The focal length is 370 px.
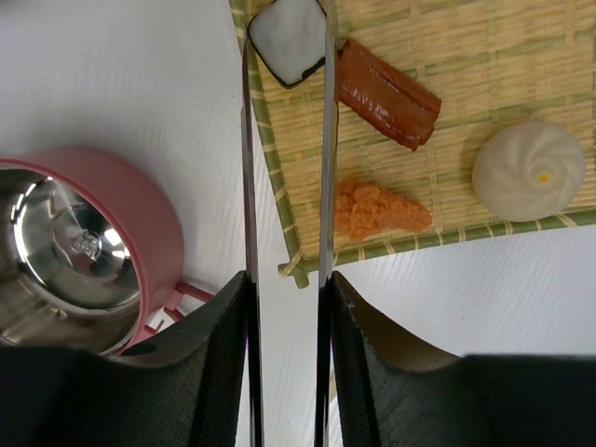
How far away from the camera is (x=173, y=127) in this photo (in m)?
0.246

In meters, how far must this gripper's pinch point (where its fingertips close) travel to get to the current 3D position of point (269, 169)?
0.107

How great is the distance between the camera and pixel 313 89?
0.742ft

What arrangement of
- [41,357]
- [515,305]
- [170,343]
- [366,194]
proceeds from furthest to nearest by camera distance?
1. [515,305]
2. [366,194]
3. [170,343]
4. [41,357]

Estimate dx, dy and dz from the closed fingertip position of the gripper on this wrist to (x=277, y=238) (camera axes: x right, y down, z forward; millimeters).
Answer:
(-11, -11, 117)

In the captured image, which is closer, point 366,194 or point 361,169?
point 366,194

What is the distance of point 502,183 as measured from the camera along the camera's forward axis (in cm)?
20.6

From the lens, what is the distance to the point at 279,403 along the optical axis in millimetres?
315

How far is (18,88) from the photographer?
0.244 metres

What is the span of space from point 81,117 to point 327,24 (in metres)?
0.177

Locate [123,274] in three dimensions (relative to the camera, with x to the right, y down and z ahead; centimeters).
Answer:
(-13.3, 3.6, 27.6)

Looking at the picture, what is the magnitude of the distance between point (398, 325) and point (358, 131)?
16.5 cm

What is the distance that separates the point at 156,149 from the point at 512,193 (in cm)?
22.6

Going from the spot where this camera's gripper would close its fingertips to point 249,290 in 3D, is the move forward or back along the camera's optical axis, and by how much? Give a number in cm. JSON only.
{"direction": "back", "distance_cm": 1.9}

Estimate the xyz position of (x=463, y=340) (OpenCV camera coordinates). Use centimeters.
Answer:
(12.9, 8.9, 28.3)

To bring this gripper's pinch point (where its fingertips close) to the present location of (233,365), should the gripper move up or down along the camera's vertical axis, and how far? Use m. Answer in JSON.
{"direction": "down", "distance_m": 0.018}

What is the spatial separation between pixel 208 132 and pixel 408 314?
7.77 inches

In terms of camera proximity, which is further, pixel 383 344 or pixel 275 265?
pixel 275 265

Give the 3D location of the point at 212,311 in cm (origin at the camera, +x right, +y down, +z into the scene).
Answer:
(-2.3, 2.3, 9.9)

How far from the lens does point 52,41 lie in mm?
233

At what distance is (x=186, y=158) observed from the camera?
0.252 m

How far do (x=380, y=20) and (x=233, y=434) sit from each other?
221 millimetres

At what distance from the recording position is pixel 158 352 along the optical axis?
2.75 inches

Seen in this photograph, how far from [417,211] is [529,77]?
0.340 ft

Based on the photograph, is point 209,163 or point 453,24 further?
point 209,163

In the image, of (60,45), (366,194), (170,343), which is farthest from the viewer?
(60,45)

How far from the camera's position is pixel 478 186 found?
220mm
